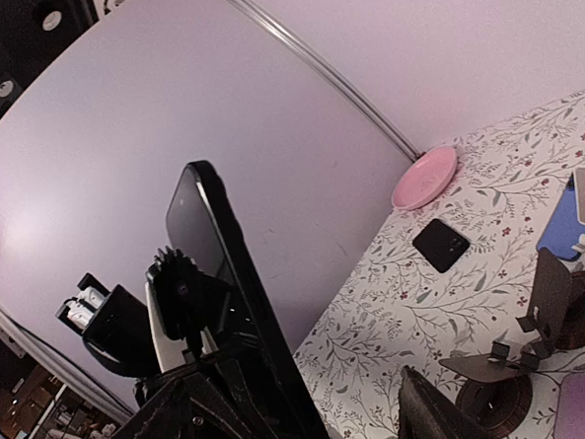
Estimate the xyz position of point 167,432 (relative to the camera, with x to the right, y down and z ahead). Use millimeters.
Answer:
(-35, 60, 77)

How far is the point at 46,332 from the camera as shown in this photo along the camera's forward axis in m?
0.613

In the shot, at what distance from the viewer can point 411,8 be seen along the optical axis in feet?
1.850

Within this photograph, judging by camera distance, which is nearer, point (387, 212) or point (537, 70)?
point (537, 70)

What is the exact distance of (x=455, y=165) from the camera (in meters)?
0.665

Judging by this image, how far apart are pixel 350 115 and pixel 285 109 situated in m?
0.191

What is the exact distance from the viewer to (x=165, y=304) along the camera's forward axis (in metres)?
0.186

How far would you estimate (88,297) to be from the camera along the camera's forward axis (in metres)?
0.429

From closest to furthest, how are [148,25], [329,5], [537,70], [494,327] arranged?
[494,327]
[537,70]
[329,5]
[148,25]

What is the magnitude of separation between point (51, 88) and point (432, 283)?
947mm

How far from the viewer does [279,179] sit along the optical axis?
0.824 meters

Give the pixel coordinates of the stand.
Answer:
(494, 383)

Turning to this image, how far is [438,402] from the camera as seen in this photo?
0.071 m

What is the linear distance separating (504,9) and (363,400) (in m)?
0.694

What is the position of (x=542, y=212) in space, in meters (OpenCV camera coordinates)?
(0.357, -0.010, 0.390)

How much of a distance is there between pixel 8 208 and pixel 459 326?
3.084 ft

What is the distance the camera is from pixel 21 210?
61.5cm

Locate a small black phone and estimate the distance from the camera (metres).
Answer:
(441, 245), 0.544 metres

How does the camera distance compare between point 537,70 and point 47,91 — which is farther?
point 47,91
